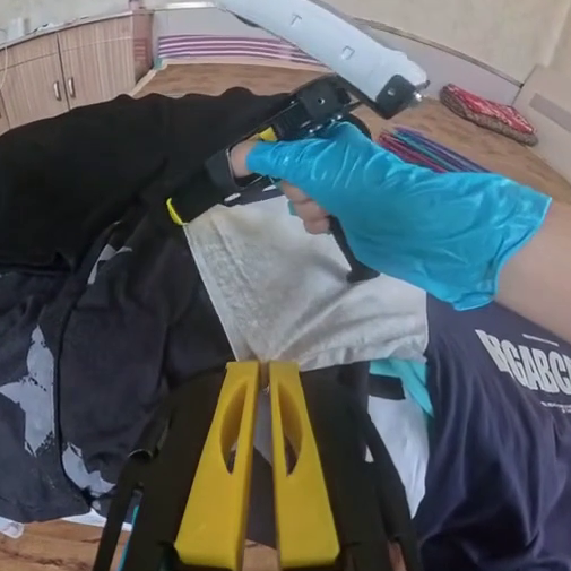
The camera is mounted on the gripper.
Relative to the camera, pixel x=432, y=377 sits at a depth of 23 centimeters.
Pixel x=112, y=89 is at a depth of 133 centimeters.
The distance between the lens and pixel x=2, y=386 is 16 centimeters.
